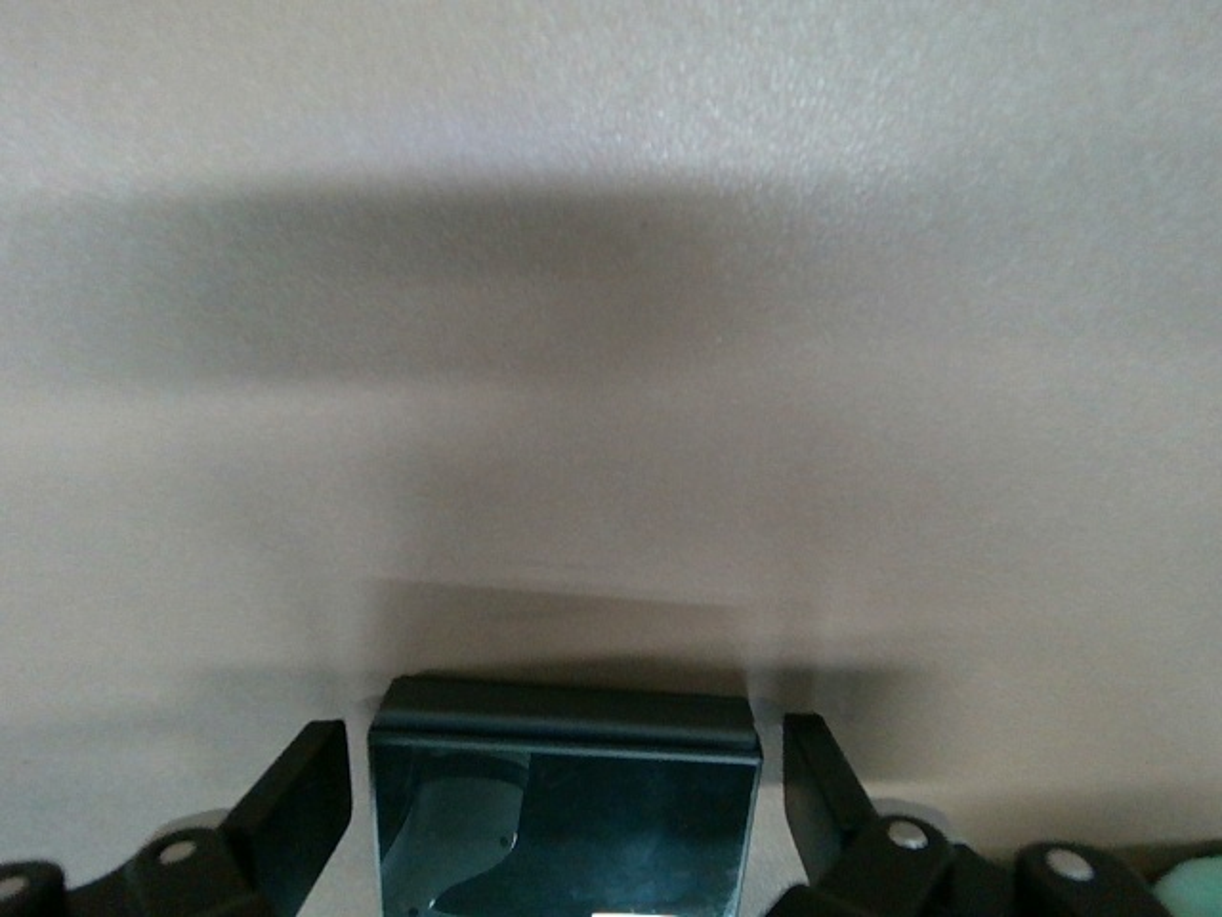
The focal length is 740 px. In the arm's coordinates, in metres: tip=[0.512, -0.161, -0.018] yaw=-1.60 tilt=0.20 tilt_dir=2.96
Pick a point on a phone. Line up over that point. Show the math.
Phone: at (564, 805)
Spot straight below the gripper: (566, 730)
Offset right in the picture ≈ 0.002 m
Offset up in the picture ≈ 0.004 m
Picture right, in the arm's axes = (cos(yaw), sin(yaw)) = (cos(-1.60), sin(-1.60)) = (-0.029, -1.000)
Picture up, in the arm's axes = (-sin(yaw), cos(yaw)) = (1.000, -0.029)
Move = offset right · picture right + offset up · picture up = 0.002 · (-0.029, -1.000) + 0.004 · (1.000, -0.029) = (0.004, -0.002) m
Target = tip + move = (0.512, -0.161) + (0.004, -0.002) = (0.516, -0.163) m
Distance to move = √(0.004² + (-0.002)²) = 0.004 m
Already lined up (within 0.02 m)? 0.004 < 0.02, so yes
